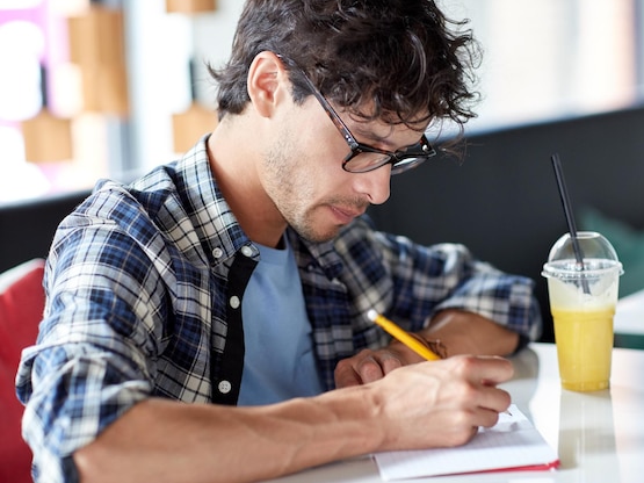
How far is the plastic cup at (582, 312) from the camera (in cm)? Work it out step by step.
Endpoints: (582, 231), (582, 392)
Actual span ≈ 18.7 cm
Span in the image = 392 - 231 = 161 px
Focal length ≈ 1520 px
Depth = focal length · actual span / span in the image = 1520 · 18.7 / 161 = 176.5 cm
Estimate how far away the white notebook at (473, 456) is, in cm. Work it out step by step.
Endpoints: (375, 462), (553, 448)
Actual span ≈ 17.9 cm
Span in the image = √((553 - 375)² + (462 - 448)²) = 179 px
Depth = focal length · actual span / span in the image = 1520 · 17.9 / 179 = 152.0 cm
